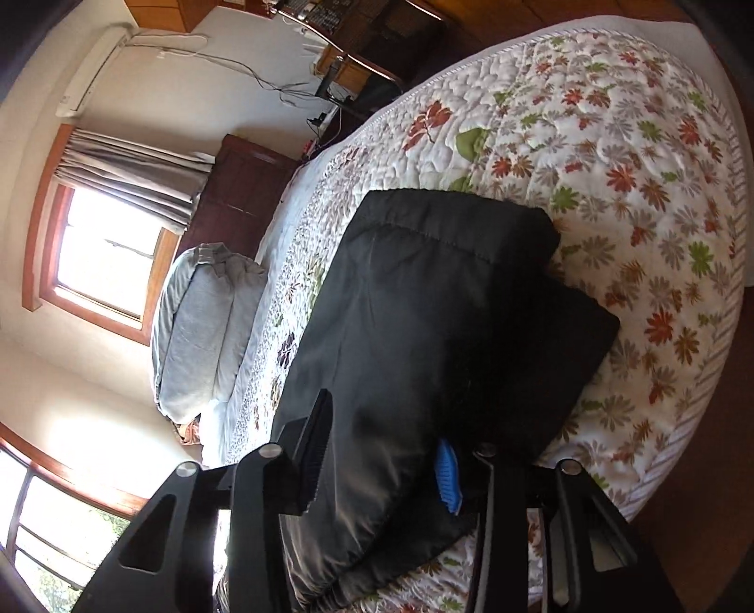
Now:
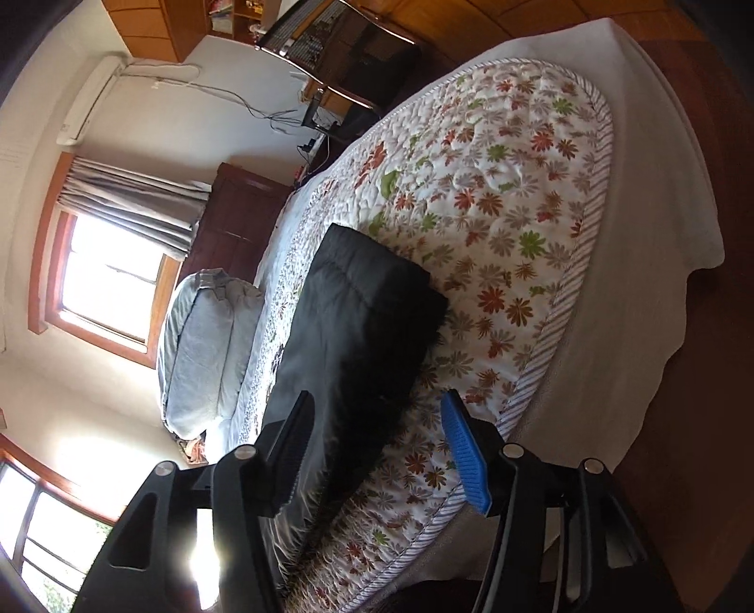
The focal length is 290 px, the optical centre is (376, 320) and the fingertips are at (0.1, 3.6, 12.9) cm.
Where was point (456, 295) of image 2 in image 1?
[621, 314]
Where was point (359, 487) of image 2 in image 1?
[437, 555]
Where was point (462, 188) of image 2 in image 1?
[613, 164]
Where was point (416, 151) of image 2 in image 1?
[515, 107]
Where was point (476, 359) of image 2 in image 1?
[637, 407]
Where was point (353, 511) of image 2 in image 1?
[417, 576]
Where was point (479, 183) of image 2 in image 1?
[635, 162]
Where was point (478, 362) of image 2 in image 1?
[638, 411]
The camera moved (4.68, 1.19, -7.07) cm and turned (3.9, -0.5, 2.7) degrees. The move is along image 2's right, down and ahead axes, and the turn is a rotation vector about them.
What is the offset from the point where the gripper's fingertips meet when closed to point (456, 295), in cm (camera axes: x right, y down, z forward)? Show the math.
Same point in image 1: (621, 314)
Lens distortion: too large to triangulate
Depth by eye ≈ 15.0 cm
Right of the camera ≈ 4.3 cm
Down from the camera ≈ -1.4 cm
From the fingertips = (right, down, depth) - fingertips = (4.3, -1.4, 15.0) - (0.1, 3.6, 12.9) = (4.2, -5.0, 2.1) cm
If I closed now, would that point be between the fingertips? no
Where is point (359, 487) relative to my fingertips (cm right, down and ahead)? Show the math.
Same point in image 1: (437, 555)
Lens distortion: too large to triangulate
Depth by eye ≈ 17.7 cm
Right of the camera ≈ -1.2 cm
Down from the camera ≈ 11.6 cm
From the fingertips = (right, down, depth) - fingertips = (-1.2, 11.6, 17.7) - (0.1, 3.6, 12.9) = (-1.3, 8.0, 4.8) cm
If I closed now, would that point be between the fingertips? no
